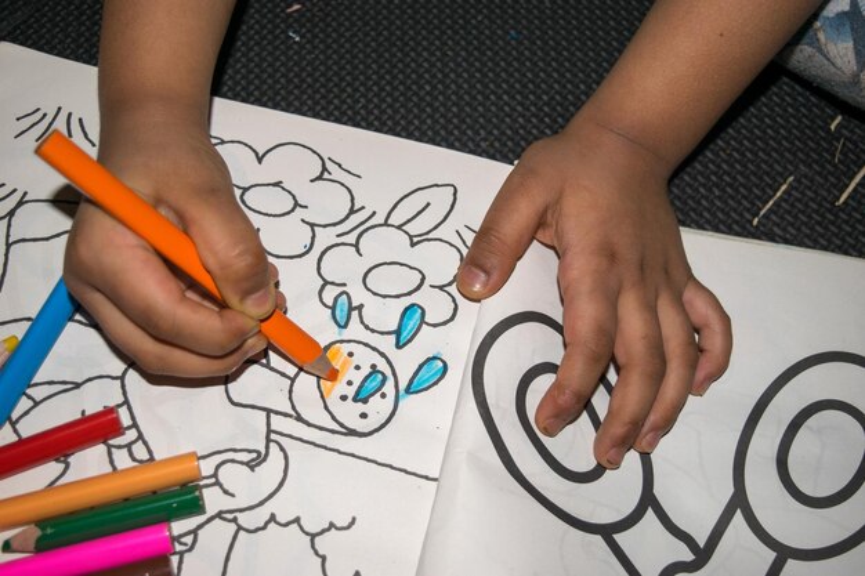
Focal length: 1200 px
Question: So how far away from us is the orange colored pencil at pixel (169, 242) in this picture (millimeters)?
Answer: The camera is 392 millimeters from the orange colored pencil at pixel (169, 242).

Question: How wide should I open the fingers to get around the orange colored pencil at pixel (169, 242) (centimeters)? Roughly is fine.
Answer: About 1 centimeter.

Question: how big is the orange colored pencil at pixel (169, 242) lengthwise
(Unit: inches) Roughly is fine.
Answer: Estimated 5 inches.

